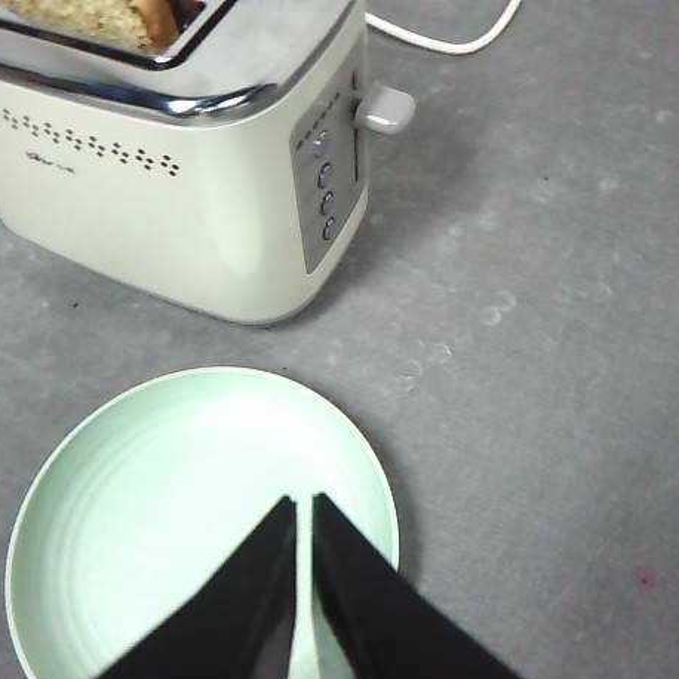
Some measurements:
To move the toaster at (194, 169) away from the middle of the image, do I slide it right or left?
left

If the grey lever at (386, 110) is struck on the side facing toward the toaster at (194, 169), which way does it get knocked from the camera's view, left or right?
right

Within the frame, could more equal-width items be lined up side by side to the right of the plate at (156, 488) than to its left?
yes

